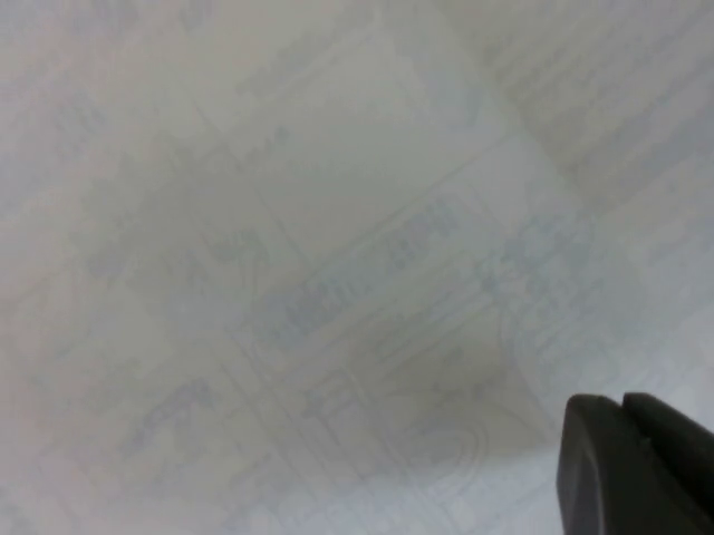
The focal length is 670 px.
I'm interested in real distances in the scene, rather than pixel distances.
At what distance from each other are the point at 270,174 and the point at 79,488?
8.5 cm

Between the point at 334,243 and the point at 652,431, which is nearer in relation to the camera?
the point at 652,431

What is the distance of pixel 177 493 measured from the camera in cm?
15.5

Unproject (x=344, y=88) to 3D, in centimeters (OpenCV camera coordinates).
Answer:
(-0.2, -4.4, 15.6)

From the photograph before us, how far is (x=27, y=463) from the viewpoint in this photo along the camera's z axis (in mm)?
156

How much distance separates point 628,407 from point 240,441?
0.09 meters

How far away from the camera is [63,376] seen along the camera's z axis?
0.507 feet

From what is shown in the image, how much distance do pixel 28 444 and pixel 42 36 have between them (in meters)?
0.09

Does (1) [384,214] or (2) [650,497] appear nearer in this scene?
(2) [650,497]

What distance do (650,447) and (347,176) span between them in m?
0.09

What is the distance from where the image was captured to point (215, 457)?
154mm

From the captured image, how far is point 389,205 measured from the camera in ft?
0.51

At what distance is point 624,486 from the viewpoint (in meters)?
0.08

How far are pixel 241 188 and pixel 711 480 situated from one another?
0.360 ft

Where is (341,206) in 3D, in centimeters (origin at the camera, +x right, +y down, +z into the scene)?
(-0.3, -1.6, 15.6)

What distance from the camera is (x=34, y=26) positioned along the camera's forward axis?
15.7cm

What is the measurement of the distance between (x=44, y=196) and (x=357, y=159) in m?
0.07

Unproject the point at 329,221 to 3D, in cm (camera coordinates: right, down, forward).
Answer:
(-0.6, -1.3, 15.6)

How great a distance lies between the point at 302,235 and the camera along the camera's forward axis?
155mm

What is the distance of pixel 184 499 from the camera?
15.5 centimetres

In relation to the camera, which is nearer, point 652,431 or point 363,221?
point 652,431
